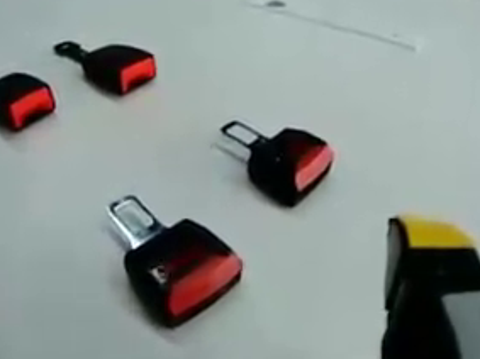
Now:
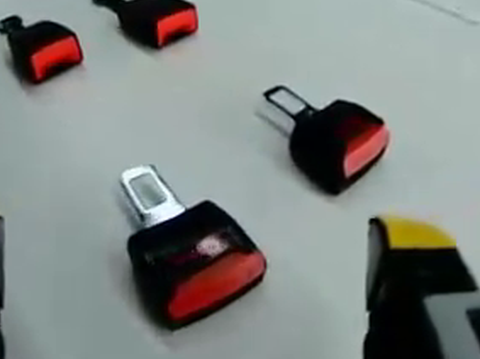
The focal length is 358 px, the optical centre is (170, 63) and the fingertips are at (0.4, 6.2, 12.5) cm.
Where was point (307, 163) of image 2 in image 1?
[264, 183]
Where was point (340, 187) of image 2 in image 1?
[295, 200]
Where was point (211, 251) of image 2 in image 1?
[197, 257]
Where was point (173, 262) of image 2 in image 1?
[166, 269]
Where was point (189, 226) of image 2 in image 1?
[174, 239]
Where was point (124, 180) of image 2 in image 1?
[110, 210]
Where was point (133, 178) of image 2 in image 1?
[118, 208]
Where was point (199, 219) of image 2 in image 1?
[182, 233]
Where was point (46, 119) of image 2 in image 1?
[27, 162]
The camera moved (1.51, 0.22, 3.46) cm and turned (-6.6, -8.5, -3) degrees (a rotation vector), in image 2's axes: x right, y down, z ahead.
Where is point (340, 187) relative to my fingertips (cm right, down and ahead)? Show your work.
Same point in image 1: (295, 200)
Lens distortion: too large to triangulate
Depth ≈ 17.0 cm
Right of the camera ≈ 9.1 cm
Down from the camera ≈ 6.7 cm
From the fingertips = (right, down, depth) − fingertips = (9.1, 6.7, 17.0) − (0.4, 6.2, 12.5) = (8.7, 0.5, 4.5) cm
If I closed now, would that point be between the fingertips? no
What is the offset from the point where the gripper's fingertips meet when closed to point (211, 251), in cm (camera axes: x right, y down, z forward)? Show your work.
Same point in image 1: (197, 257)
Lens distortion: too large to triangulate
Depth ≈ 13.2 cm
Right of the camera ≈ 1.7 cm
Down from the camera ≈ 7.7 cm
From the fingertips = (right, down, depth) − fingertips = (1.7, 7.7, 13.2) − (0.4, 6.2, 12.5) = (1.3, 1.5, 0.7) cm
If I closed now, would that point be between the fingertips? maybe
